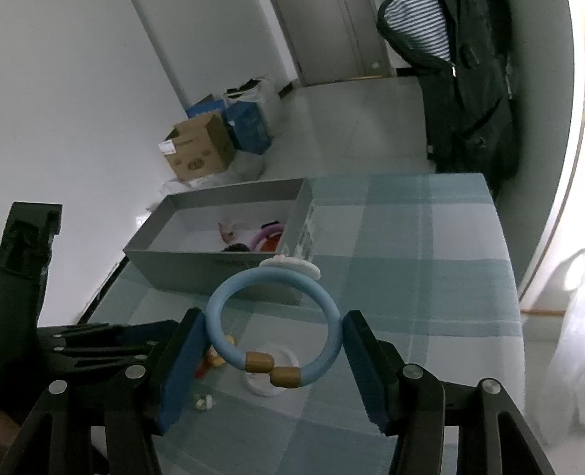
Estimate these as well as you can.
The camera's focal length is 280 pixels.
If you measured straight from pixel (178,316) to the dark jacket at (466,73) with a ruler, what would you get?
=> 19.5 in.
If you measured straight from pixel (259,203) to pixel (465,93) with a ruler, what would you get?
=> 14.1 in.
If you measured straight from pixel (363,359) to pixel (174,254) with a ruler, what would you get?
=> 7.5 in.
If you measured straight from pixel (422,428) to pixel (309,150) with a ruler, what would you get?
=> 55.2 in.
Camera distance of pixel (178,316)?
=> 10.0 in.
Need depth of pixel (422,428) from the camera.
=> 1.9 in.
